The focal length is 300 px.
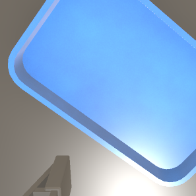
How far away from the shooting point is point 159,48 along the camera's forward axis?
8.85 inches

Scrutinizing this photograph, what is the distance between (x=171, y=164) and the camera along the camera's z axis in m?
0.258

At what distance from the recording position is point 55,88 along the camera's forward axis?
0.243 meters

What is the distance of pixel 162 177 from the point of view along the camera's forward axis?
24.7cm

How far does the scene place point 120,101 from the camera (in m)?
0.242

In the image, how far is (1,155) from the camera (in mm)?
272

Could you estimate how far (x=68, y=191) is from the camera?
121 millimetres

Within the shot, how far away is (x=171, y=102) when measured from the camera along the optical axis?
0.239m

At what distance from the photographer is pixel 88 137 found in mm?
259
